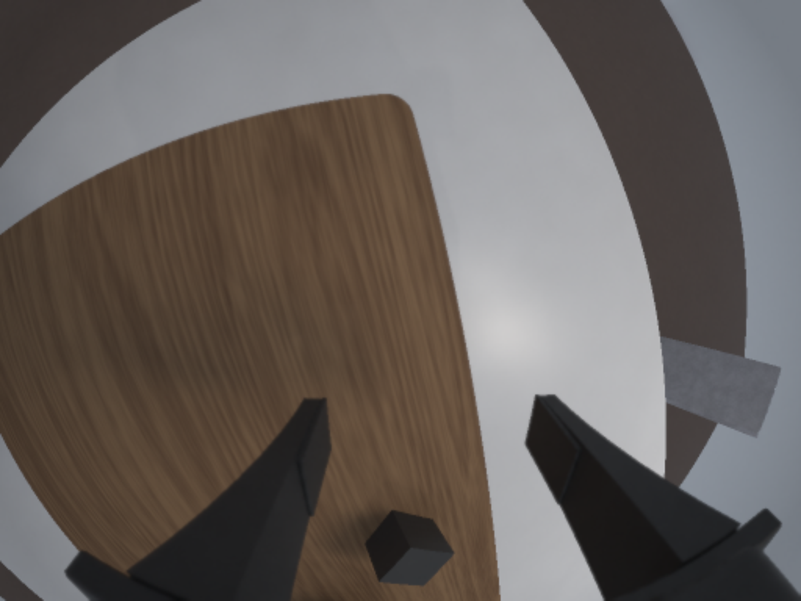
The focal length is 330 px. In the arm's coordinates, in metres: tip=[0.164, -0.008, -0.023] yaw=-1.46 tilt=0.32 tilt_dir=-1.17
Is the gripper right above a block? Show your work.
Block: at (407, 550)
Spot straight below the gripper: (390, 376)
Offset right in the picture ≈ -0.002 m
Offset up in the picture ≈ -0.068 m
Picture right, in the arm's axes = (cos(yaw), sin(yaw)) = (cos(-1.46), sin(-1.46)) = (0.111, -0.994)
Picture up, in the arm's axes = (-sin(yaw), cos(yaw)) = (0.994, 0.111)
Move = offset right · picture right + offset up · picture up = -0.002 · (0.111, -0.994) + (-0.068) · (0.994, 0.111) = (-0.068, -0.006) m
Goal = tip + move = (0.164, -0.008) + (-0.068, -0.006) = (0.096, -0.014) m
Distance to move = √((-0.068)² + (-0.006)²) = 0.068 m
Lined up (within 0.02 m)? 0.068 ≥ 0.02, so no
